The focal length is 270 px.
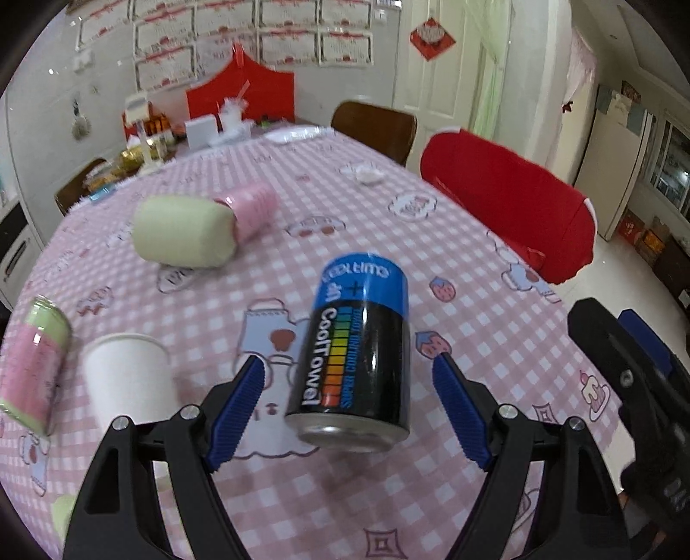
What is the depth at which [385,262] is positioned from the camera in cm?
17.0

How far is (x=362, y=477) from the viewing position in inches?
5.19

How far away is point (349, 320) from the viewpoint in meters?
0.136

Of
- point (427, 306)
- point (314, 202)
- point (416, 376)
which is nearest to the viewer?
point (416, 376)

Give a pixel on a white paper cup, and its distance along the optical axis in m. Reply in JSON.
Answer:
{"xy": [130, 379], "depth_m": 0.104}

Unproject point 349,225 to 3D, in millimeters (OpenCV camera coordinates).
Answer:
(3, -76, 315)

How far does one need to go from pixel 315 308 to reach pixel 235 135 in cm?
68.0

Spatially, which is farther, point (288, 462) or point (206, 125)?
point (206, 125)

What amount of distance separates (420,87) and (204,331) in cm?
234.3

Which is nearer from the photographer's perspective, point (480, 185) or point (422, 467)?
point (422, 467)

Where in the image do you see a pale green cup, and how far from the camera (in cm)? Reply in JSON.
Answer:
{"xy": [183, 237], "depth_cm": 20.8}

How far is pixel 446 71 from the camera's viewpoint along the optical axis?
4.722ft

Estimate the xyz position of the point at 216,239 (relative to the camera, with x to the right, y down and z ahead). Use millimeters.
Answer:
(-122, -46, 224)

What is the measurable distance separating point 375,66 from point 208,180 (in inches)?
44.80

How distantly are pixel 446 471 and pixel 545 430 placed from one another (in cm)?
9.7

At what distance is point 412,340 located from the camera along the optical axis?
0.205m

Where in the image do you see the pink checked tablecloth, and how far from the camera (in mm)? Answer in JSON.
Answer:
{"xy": [466, 276], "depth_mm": 260}

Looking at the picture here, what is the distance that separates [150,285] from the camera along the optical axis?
0.770 ft

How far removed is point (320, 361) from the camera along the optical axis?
4.83 inches

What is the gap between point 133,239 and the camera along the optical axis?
20.7cm
